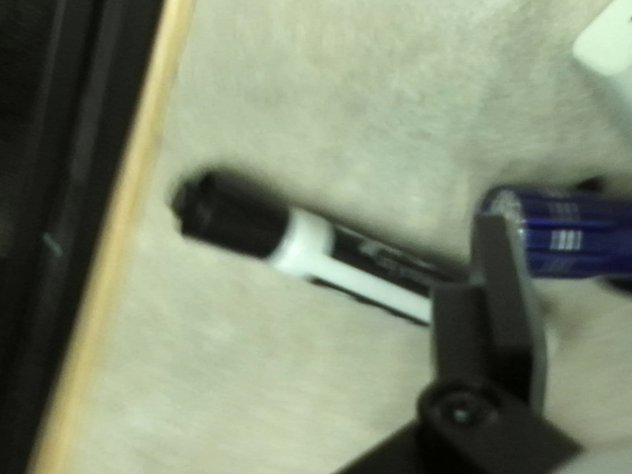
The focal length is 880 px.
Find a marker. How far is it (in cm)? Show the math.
Location: (234, 216)
Edge pixels: (302, 278), (324, 219)
Span in the image = √((324 - 302)² + (278 - 219)²) = 63 px
Real span ≈ 1.6 cm
Depth = focal length × real span / span in the image = 880 × 1.6 / 63 = 22.3 cm
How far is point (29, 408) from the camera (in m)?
0.234
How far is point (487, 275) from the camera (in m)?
0.128
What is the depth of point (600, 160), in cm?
25.6
